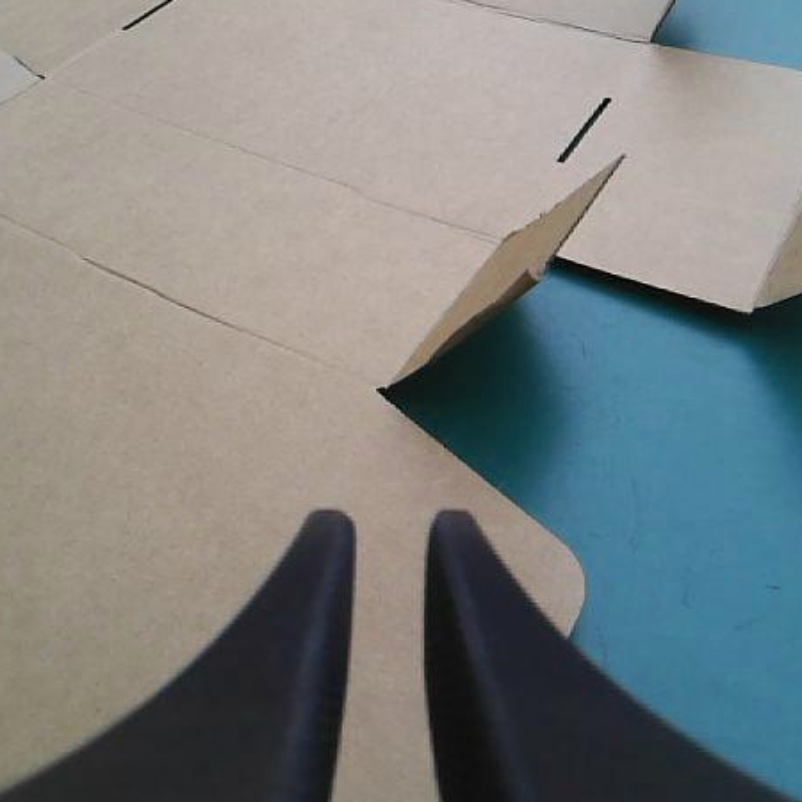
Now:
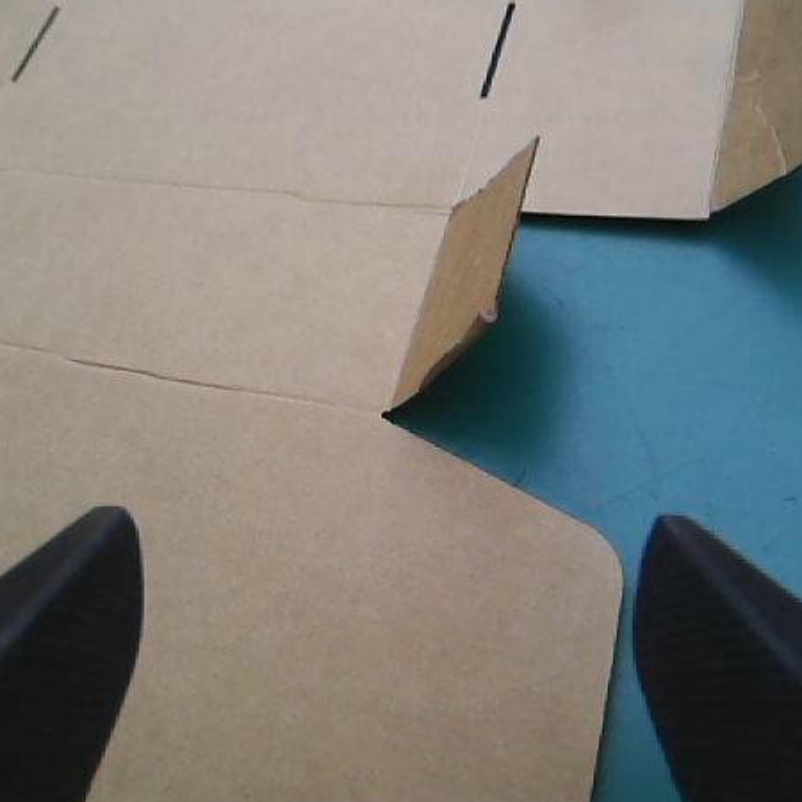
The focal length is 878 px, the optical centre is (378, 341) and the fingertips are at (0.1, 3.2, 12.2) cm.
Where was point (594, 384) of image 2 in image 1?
[598, 427]
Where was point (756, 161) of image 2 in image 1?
out of view
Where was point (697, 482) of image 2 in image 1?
[681, 544]
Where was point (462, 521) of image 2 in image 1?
[429, 503]
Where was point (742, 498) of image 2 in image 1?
[724, 571]
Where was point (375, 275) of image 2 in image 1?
[410, 273]
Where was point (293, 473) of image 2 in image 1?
[269, 415]
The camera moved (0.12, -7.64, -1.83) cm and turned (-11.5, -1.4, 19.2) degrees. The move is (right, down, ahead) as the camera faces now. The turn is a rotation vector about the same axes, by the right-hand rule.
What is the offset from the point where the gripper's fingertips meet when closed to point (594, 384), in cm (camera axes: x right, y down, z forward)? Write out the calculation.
Same point in image 1: (598, 427)
Lens distortion: small
Without the rotation = (598, 427) rotated by (11.5, 1.4, -19.2) degrees = (609, 171)
Parallax in y = 171 - 384 = -213 px
Pixels from centre = 171 - 341 = -170 px
Depth = (focal length * move down - pixels from centre * move ahead) / parallax = (878 * (-7.64) - (-170) * (-1.83)) / (-213) = (-6707.92 - 311.1) / (-213) = -7019.02 / (-213) = 33.0 cm
Right of the camera = (x - centre x) * depth / focal length = (594 - 378) * 33.0 / 878 = 8.1 cm
Down from the camera = (y - centre y) * depth / focal length = (384 - 341) * 33.0 / 878 = 1.6 cm
From the fingertips = (right, down, depth) - fingertips = (8.1, 1.6, 33.0) - (0.1, 3.2, 12.2) = (8.0, -1.6, 20.8) cm
If I closed now, would that point be between the fingertips? no
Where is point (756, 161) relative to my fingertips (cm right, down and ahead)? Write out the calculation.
Same point in image 1: out of view, so can't triangulate
Depth: about 32.5 cm
Right of the camera = (x - centre x) * depth / focal length = (756 - 378) * 32.5 / 878 = 14.0 cm
Down from the camera = (y - centre y) * depth / focal length = (161 - 341) * 32.5 / 878 = -6.7 cm
From the fingertips = (right, down, depth) - fingertips = (14.0, -6.7, 32.5) - (0.1, 3.2, 12.2) = (13.9, -9.9, 20.3) cm
If I closed now, would that point be between the fingertips? no
